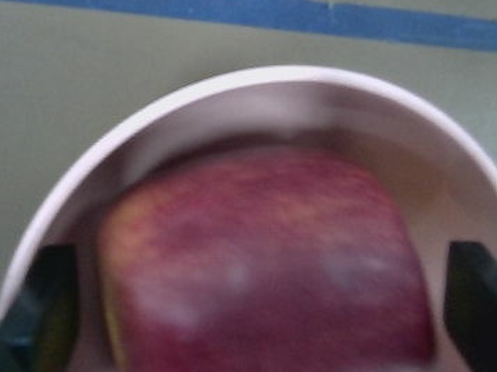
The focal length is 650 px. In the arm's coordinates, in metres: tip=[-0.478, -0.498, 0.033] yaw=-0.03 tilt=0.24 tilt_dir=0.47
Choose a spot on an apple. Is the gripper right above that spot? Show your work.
Apple: pixel (266, 299)
Going straight down, the gripper lands at: (258, 268)
Offset right in the image: about -0.005 m
Offset up in the image: about 0.003 m
Image right, in the arm's axes = (cos(yaw), sin(yaw)) = (cos(-0.03), sin(-0.03)) = (1.000, -0.030)
Image up, in the arm's axes = (-sin(yaw), cos(yaw)) = (0.030, 1.000)
Move = offset right * image right + offset up * image up = -0.005 * (1.000, -0.030) + 0.003 * (0.030, 1.000) = (-0.005, 0.003) m
Target = tip + move = (-0.478, -0.498) + (-0.005, 0.003) = (-0.483, -0.495) m
Length of the move = sqrt((-0.005)^2 + 0.003^2) = 0.006 m
Lined up (within 0.02 m)? 0.006 < 0.02, so yes
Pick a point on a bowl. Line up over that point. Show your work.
Bowl: pixel (452, 192)
Going straight down, the gripper lands at: (258, 268)
Offset right in the image: about 0.068 m
Offset up in the image: about 0.009 m
Image right, in the arm's axes = (cos(yaw), sin(yaw)) = (cos(-0.03), sin(-0.03)) = (1.000, -0.030)
Image up, in the arm's axes = (-sin(yaw), cos(yaw)) = (0.030, 1.000)
Move = offset right * image right + offset up * image up = 0.068 * (1.000, -0.030) + 0.009 * (0.030, 1.000) = (0.068, 0.007) m
Target = tip + move = (-0.478, -0.498) + (0.068, 0.007) = (-0.410, -0.491) m
Length of the move = sqrt(0.068^2 + 0.007^2) = 0.068 m
Lined up before the move (within 0.02 m)? 0.068 >= 0.02, so no
